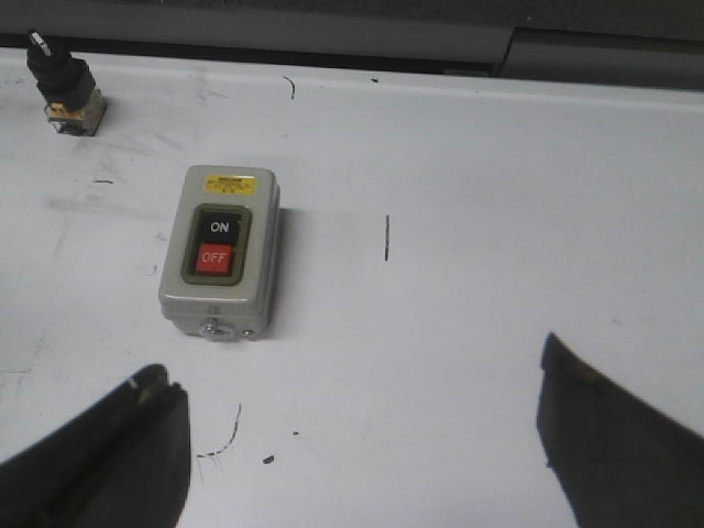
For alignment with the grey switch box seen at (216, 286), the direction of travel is left.
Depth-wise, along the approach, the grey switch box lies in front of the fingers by 17.5 centimeters.
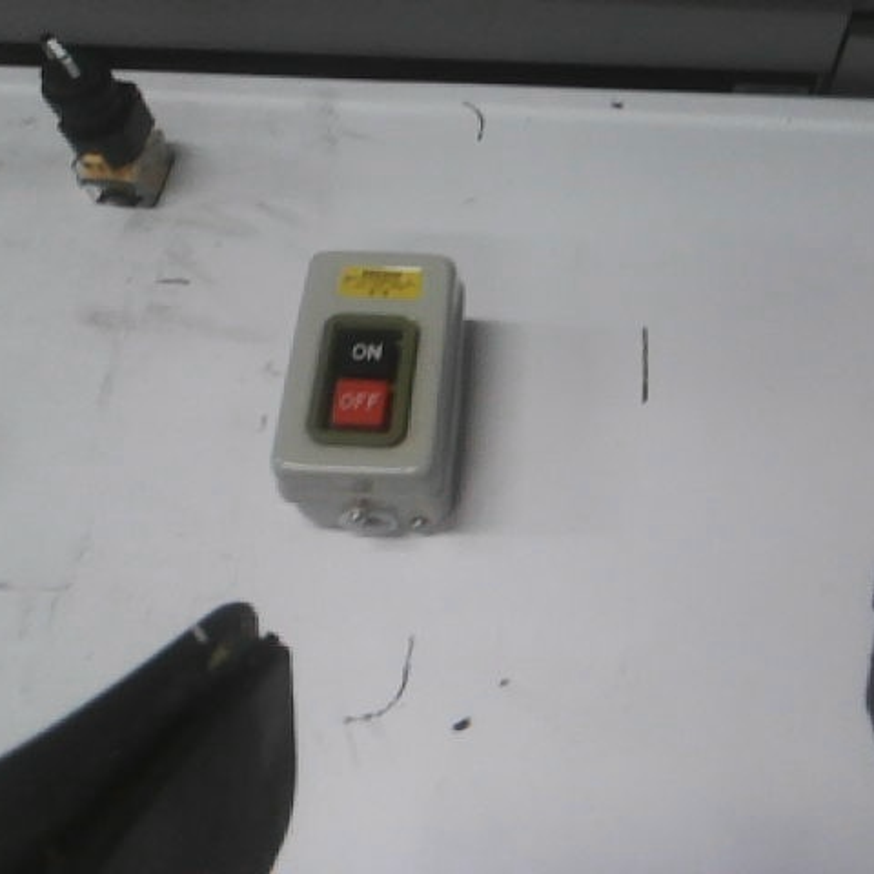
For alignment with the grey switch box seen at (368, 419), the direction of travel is left.
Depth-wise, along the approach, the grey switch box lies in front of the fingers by 18.5 centimeters.
